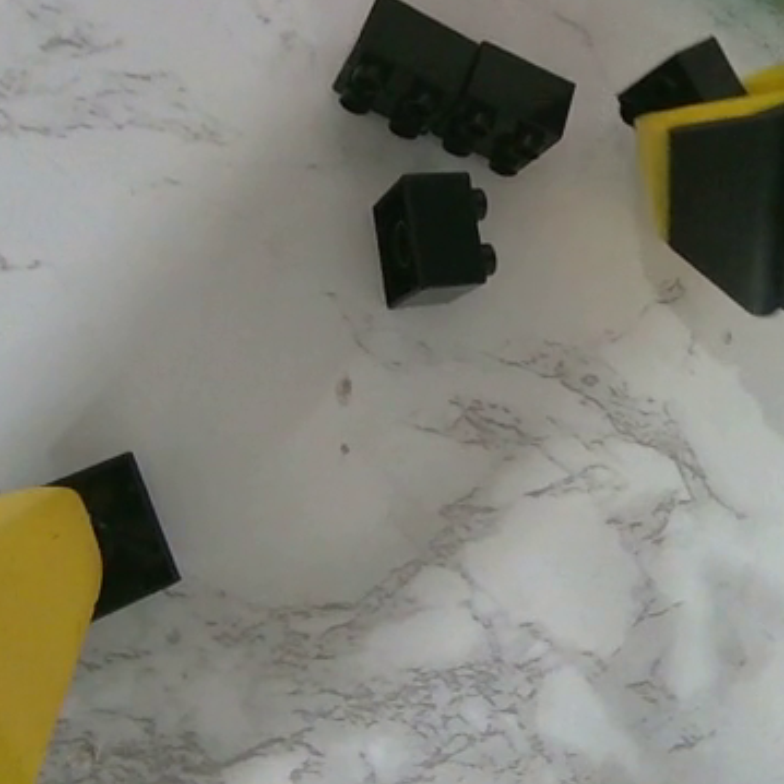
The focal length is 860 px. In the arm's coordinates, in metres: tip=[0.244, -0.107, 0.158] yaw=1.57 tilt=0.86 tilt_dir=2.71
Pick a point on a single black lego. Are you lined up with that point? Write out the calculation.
Single black lego: at (114, 527)
Where the gripper would land if lowered straight down: (276, 502)
Offset right in the picture: about -0.039 m
Offset up in the picture: about -0.005 m
Picture right, in the arm's axes = (cos(yaw), sin(yaw)) = (cos(1.57), sin(1.57)) = (0.001, 1.000)
Picture up, in the arm's axes = (-sin(yaw), cos(yaw)) = (-1.000, 0.001)
Move = offset right * picture right + offset up * picture up = -0.039 * (0.001, 1.000) + (-0.005) * (-1.000, 0.001) = (0.005, -0.039) m
New position = tip + move = (0.244, -0.107) + (0.005, -0.039) = (0.249, -0.146) m
Length of the move = sqrt(0.005^2 + (-0.039)^2) = 0.039 m
Lined up (within 0.02 m)? 0.039 >= 0.02, so no
